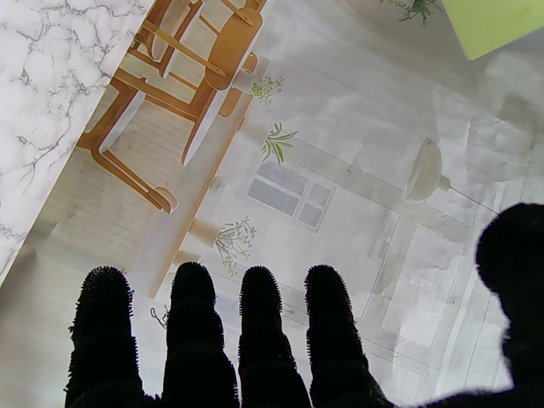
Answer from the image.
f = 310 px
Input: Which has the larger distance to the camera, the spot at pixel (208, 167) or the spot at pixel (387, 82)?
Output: spot at pixel (387, 82)
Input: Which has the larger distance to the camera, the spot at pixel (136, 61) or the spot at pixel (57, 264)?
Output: spot at pixel (136, 61)
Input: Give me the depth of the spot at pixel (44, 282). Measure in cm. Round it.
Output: 43
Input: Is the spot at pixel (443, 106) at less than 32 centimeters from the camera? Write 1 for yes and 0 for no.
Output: 0
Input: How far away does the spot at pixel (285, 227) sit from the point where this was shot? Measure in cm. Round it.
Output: 58
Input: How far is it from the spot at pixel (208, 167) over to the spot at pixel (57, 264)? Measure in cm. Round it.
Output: 27
